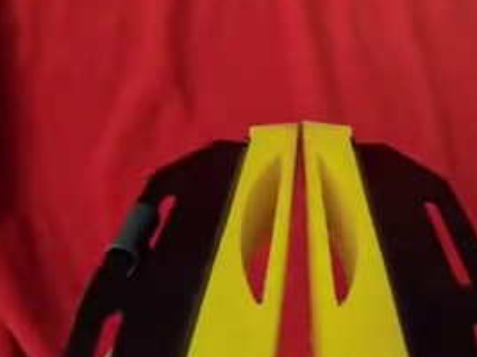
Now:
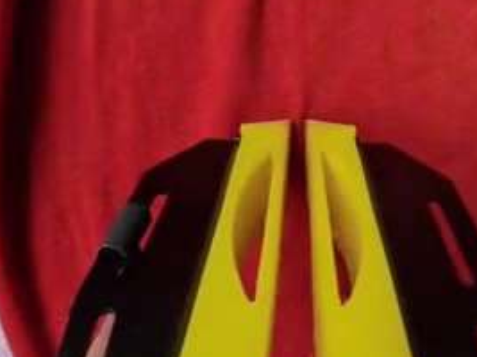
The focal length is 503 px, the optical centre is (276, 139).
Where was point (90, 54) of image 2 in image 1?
hidden
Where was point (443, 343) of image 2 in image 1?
on the gripper
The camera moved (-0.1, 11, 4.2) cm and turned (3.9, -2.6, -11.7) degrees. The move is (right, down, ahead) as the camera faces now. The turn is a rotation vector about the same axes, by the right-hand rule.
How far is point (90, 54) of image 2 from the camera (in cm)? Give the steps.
In image 1: hidden, so can't triangulate
Estimated depth ≈ 15.8 cm
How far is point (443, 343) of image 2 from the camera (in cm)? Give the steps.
In image 1: it moves with the camera, so can't triangulate
Estimated depth ≈ 7.2 cm
